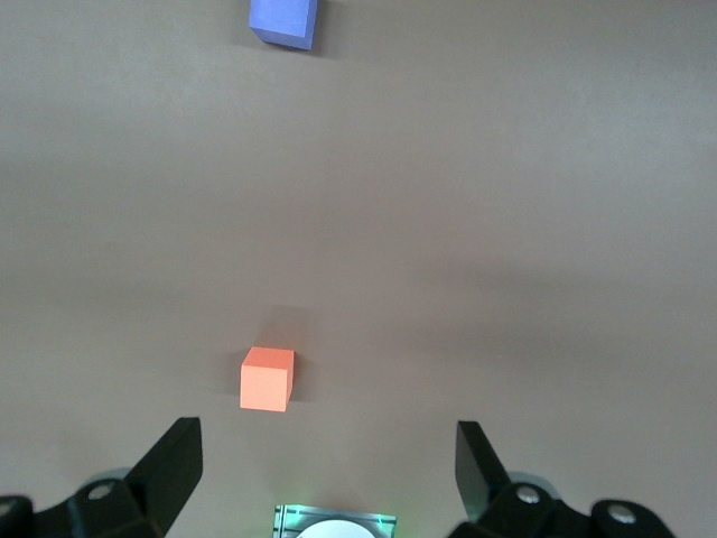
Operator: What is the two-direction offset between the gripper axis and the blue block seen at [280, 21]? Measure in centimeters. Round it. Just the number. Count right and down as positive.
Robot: -7, -29
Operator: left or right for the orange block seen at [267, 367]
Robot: left
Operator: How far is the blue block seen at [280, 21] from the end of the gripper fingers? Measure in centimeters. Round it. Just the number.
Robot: 44
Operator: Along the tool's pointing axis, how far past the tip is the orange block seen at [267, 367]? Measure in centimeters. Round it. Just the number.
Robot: 38
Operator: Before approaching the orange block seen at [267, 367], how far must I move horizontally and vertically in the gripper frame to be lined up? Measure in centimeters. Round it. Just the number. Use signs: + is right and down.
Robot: -11, 11
